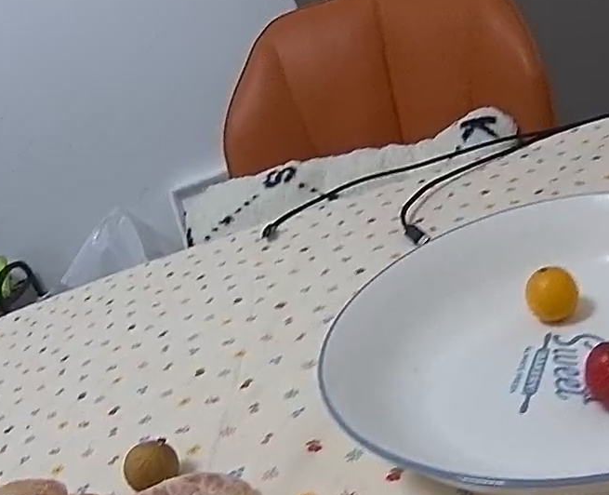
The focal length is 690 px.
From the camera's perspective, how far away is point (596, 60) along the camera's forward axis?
1.644m

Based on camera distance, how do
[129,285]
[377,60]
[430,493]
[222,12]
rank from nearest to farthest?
[430,493] < [129,285] < [377,60] < [222,12]

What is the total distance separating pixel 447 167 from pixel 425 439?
1.185 ft

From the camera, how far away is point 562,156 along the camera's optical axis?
0.513 m

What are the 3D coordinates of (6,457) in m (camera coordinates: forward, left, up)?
(0.380, 0.181, -0.124)

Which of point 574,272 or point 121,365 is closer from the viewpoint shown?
point 574,272

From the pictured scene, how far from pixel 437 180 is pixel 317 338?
0.206m

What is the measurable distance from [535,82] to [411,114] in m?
0.210

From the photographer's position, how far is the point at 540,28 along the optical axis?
1.629m

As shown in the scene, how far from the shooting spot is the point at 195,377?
0.390 m

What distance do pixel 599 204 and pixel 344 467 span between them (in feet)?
0.598

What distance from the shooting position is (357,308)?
31.7 centimetres

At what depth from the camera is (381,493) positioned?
0.252 meters

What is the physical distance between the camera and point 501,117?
0.792 meters

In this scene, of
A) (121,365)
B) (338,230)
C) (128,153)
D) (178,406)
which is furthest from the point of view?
(128,153)

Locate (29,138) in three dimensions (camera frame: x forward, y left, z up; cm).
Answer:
(182.6, 75.9, 32.1)

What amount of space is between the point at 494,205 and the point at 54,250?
1711mm

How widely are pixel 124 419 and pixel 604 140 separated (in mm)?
404

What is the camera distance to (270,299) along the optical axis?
45.5cm

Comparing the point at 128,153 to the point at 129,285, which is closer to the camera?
the point at 129,285

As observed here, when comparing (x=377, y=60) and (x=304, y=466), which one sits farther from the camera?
(x=377, y=60)

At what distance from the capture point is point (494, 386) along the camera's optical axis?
0.280 metres

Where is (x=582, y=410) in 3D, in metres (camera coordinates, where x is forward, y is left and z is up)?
(0.245, -0.107, -0.059)
